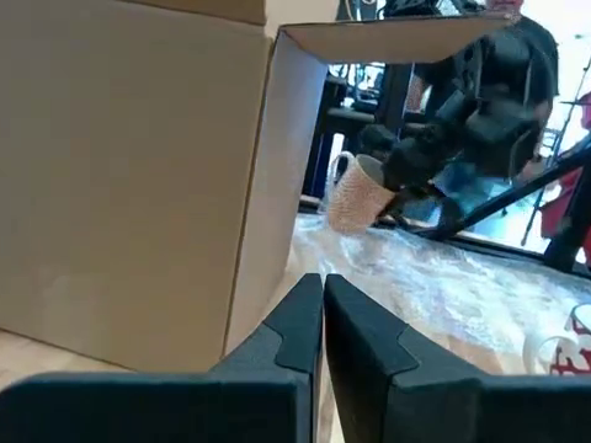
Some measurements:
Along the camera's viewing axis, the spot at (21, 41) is 0.257 meters out.
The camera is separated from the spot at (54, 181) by 0.288 meters.
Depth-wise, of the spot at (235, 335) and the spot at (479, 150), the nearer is the spot at (235, 335).
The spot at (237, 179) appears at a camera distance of 0.266 meters.
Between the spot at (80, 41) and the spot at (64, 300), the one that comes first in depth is the spot at (80, 41).
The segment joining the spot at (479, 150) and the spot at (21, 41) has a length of 0.444 meters.
